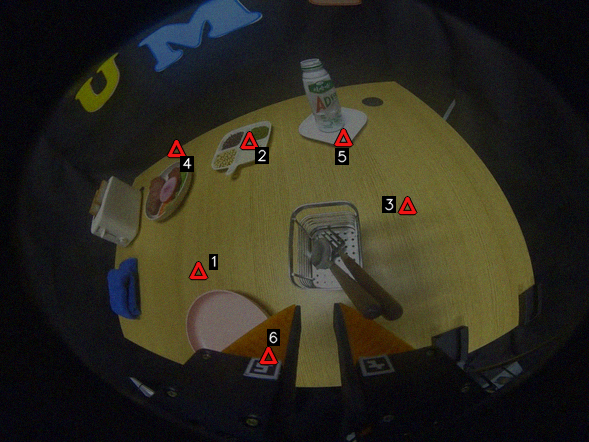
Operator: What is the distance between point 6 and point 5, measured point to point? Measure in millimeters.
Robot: 401 mm.
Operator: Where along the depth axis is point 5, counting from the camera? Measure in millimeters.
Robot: 354 mm.
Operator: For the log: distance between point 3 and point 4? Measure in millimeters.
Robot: 765 mm.
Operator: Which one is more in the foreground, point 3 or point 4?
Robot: Point 3.
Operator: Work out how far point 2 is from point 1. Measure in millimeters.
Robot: 356 mm.
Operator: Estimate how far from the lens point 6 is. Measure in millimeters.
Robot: 76 mm.
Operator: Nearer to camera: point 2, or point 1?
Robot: Point 1.
